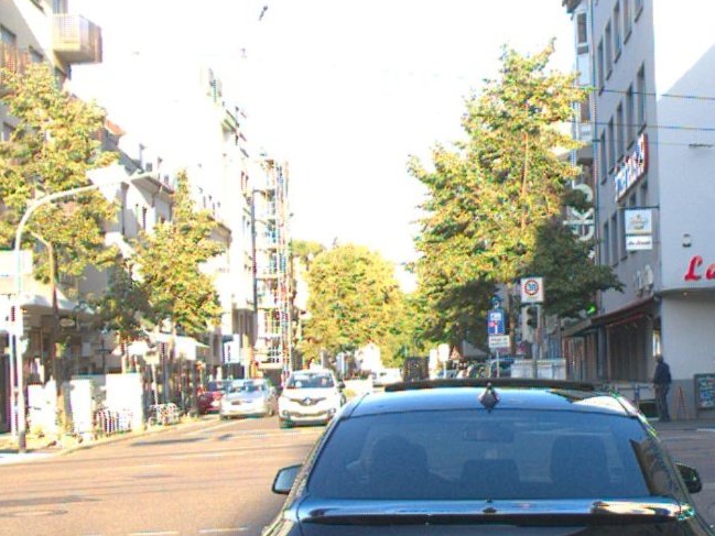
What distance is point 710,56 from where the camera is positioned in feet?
153

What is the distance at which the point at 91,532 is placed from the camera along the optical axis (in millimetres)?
17529

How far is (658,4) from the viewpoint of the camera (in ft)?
153

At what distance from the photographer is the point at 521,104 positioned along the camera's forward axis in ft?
165

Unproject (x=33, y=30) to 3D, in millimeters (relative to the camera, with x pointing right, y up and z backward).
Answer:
(-11207, 7872, -64112)

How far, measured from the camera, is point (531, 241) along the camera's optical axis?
4967 centimetres

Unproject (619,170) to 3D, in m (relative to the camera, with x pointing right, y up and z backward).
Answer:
(8.50, 3.06, -57.49)

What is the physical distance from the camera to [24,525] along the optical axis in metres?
18.4

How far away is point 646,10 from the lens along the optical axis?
48629 millimetres

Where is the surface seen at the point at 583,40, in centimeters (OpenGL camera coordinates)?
(893, 858, -7023)

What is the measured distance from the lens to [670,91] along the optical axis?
1834 inches

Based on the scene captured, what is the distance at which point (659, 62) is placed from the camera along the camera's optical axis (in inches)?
1838
